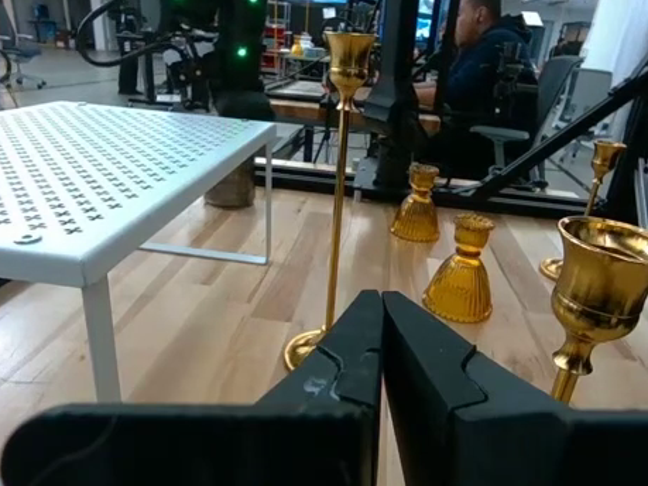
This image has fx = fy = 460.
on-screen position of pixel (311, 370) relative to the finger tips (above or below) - below
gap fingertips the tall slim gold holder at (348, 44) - 20.2 cm
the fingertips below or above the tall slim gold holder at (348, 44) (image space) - below
